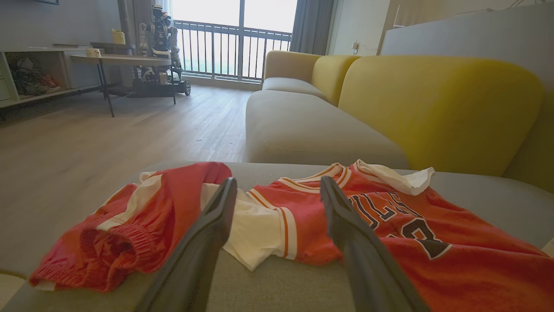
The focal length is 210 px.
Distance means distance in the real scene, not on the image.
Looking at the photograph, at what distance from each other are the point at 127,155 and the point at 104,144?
0.239 metres

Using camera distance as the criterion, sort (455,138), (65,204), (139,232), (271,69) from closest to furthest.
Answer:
(139,232) < (455,138) < (65,204) < (271,69)

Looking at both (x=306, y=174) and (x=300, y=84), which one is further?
(x=300, y=84)

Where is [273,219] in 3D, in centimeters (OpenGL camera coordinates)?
(-0.5, -6.7, -26.5)

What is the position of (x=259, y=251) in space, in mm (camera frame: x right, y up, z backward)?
(-21, -101, -246)

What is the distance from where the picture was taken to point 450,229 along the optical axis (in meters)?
0.291

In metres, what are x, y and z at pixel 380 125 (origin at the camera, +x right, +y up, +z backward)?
(0.512, 0.200, -1.045)

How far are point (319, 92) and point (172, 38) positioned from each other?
2.000m

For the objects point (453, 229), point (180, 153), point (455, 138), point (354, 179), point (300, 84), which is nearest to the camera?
point (453, 229)

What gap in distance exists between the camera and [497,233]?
28.1 cm

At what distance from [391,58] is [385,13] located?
927 millimetres

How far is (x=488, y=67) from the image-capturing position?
1.995 ft

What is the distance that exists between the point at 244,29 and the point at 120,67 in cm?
204.6

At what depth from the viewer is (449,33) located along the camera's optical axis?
3.438 feet

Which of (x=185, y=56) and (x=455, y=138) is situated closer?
(x=455, y=138)

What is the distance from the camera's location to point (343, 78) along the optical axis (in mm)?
1733

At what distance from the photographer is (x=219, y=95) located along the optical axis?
3.100m

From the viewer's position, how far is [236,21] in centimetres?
355.2

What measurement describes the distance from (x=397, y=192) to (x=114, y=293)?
41.2 cm

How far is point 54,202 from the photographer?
0.852 m

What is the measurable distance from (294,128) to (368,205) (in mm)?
533

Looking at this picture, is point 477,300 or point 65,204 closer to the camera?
point 477,300

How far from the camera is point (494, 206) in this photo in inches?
15.53
